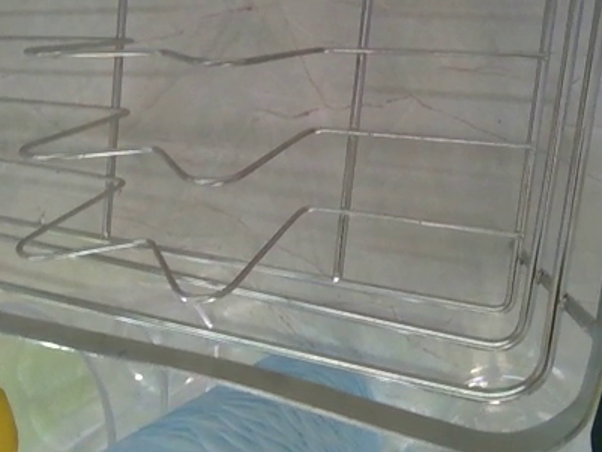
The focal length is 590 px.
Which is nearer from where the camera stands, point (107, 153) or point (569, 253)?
point (569, 253)

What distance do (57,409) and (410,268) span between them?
0.209 metres

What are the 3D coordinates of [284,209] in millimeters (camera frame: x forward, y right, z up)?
(262, -7, 7)

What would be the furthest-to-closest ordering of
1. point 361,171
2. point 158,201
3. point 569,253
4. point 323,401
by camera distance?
1. point 158,201
2. point 361,171
3. point 569,253
4. point 323,401

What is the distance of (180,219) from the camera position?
0.281 meters

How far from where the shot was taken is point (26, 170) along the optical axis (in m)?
0.314

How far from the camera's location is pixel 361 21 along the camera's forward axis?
9.45 inches

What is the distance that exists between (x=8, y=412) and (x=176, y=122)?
19.9 centimetres

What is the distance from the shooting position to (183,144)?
27.7 cm

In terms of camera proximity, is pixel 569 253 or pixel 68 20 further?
pixel 68 20

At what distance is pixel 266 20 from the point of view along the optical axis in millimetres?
255

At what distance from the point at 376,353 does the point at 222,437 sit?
0.331ft

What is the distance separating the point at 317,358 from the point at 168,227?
0.094 metres

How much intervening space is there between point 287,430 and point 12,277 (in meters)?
0.210

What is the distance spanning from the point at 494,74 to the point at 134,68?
0.167 meters

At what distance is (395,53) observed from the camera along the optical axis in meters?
0.234

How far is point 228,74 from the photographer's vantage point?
264 mm

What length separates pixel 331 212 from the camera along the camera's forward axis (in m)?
0.254

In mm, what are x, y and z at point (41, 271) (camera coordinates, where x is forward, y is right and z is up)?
(317, -140, -24)

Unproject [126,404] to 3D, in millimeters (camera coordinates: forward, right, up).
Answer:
(304, -89, -91)

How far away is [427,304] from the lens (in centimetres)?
24.4

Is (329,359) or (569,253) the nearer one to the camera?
(569,253)

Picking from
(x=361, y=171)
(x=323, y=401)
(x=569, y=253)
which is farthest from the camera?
(x=361, y=171)
